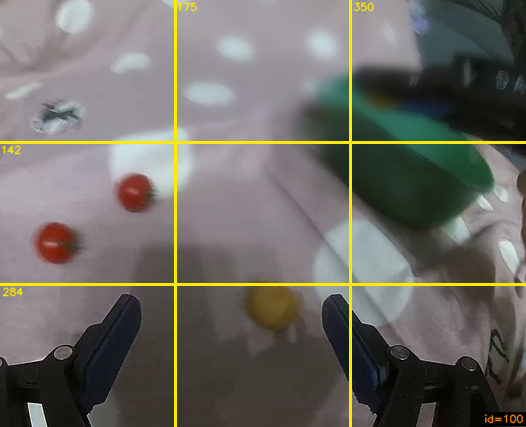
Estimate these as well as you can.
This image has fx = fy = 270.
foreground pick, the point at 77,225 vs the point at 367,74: the point at 367,74
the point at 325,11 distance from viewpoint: 48.9 cm
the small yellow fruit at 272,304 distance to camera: 14.3 cm
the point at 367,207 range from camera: 23.5 cm
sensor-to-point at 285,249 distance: 18.0 cm
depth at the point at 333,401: 11.7 cm
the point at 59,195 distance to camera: 15.9 cm
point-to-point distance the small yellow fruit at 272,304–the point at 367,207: 14.1 cm
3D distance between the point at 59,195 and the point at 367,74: 22.0 cm
